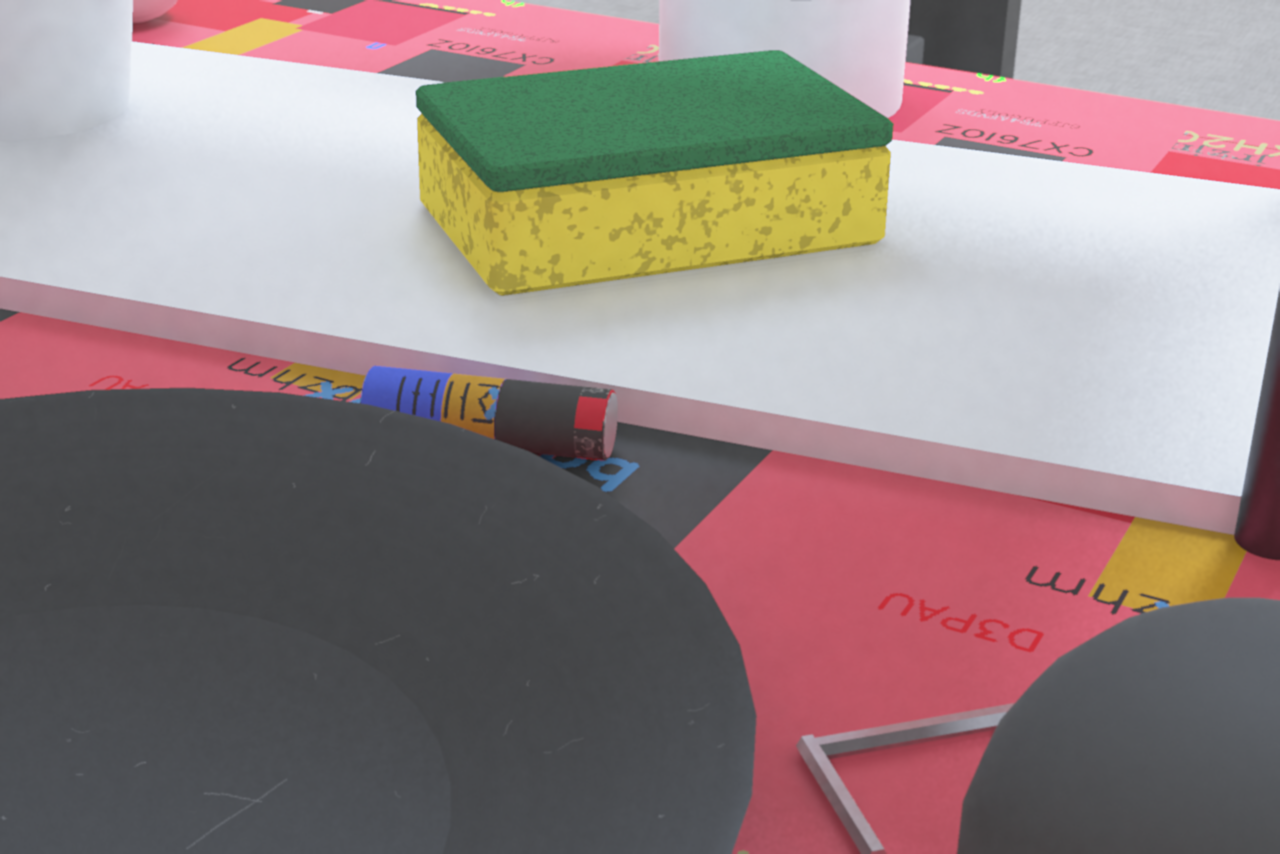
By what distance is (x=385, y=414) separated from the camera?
0.344 m

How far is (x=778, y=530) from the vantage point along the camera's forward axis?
14.03 inches

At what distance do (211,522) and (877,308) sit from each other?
165mm

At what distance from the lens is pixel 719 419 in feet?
1.267

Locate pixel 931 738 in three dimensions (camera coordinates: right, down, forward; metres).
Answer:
(0.046, 0.049, 0.298)

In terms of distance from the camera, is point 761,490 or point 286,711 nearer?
point 286,711

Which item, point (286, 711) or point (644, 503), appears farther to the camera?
point (644, 503)

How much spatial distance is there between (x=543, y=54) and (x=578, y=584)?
359 mm

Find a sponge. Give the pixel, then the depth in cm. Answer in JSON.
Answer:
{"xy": [649, 168], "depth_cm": 42.9}

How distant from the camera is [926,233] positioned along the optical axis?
1.540ft

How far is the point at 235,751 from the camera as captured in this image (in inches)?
11.32

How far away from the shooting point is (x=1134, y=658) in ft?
0.686

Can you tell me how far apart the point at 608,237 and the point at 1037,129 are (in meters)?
0.191

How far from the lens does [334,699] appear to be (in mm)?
300

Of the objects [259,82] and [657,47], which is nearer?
[259,82]

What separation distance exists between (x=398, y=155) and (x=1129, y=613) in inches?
10.23

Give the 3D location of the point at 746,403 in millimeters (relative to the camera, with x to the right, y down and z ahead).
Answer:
(22, -5, 385)

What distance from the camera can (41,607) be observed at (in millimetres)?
322
